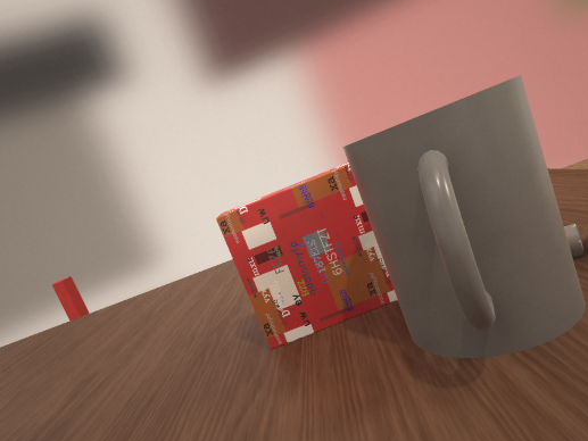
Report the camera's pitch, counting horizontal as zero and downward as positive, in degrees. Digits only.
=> 6
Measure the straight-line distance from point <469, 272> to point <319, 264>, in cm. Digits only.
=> 14.2
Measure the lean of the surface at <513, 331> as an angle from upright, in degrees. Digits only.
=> 0
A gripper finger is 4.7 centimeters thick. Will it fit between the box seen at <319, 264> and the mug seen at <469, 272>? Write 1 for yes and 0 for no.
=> 0
